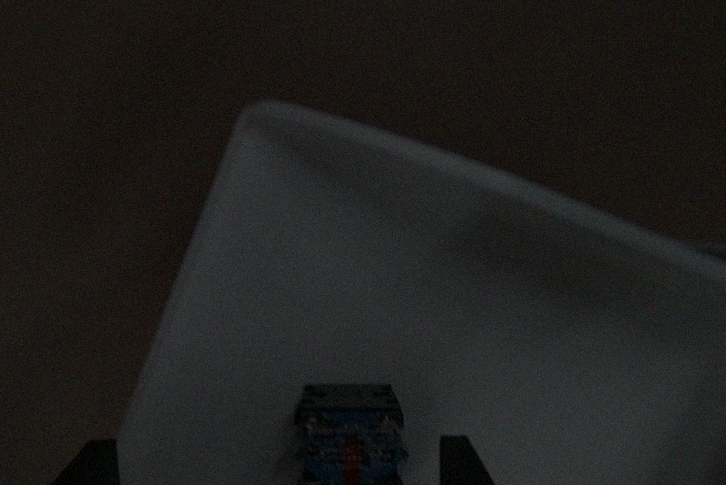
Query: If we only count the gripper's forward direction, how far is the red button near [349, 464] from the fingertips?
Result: 0.6 inches.
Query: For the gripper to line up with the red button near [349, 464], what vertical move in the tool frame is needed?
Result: 0.6 inches down.
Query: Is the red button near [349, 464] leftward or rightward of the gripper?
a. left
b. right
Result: b.
